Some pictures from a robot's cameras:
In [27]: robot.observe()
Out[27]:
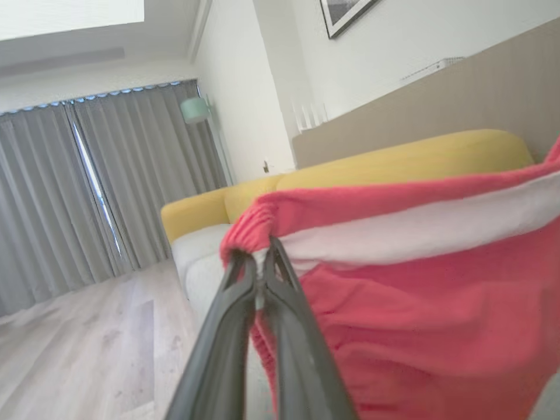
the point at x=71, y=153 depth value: 292 cm.
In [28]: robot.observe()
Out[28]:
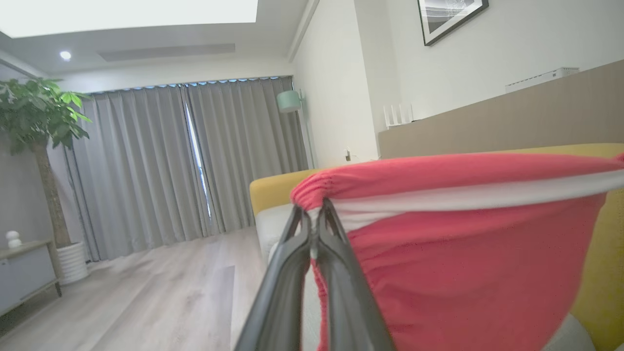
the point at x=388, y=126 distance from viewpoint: 165 cm.
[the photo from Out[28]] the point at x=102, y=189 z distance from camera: 277 cm.
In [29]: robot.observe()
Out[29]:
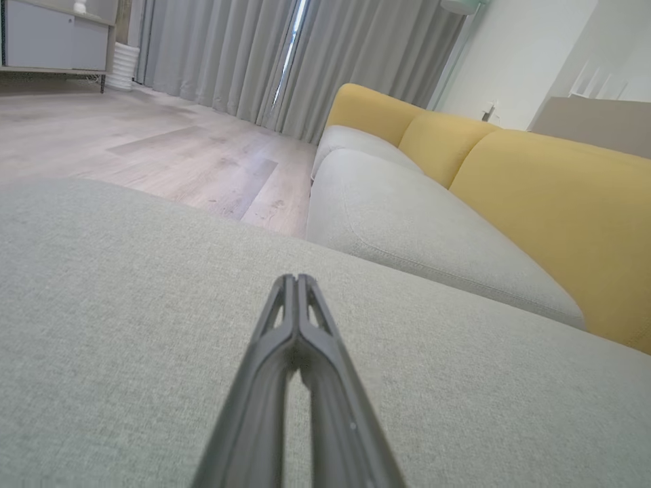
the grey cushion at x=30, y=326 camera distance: 18 cm.
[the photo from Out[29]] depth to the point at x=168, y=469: 14 cm.
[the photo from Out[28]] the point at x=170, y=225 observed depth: 303 cm.
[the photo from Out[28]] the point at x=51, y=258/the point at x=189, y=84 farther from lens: The point at x=189, y=84.
